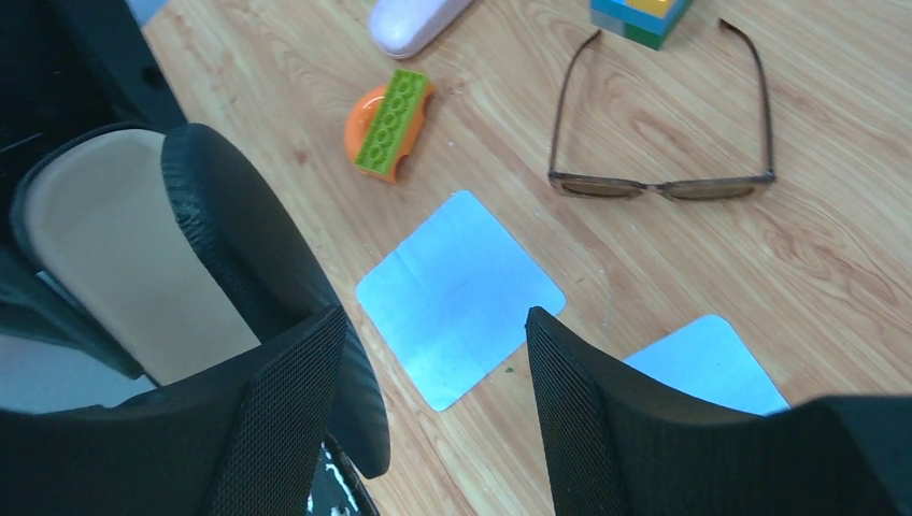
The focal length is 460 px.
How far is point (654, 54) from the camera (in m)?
0.372
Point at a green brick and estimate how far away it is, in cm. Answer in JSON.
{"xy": [403, 96], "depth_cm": 40.9}
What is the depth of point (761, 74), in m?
0.341
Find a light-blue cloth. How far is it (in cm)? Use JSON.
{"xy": [447, 295], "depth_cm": 38.8}
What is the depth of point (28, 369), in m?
0.539
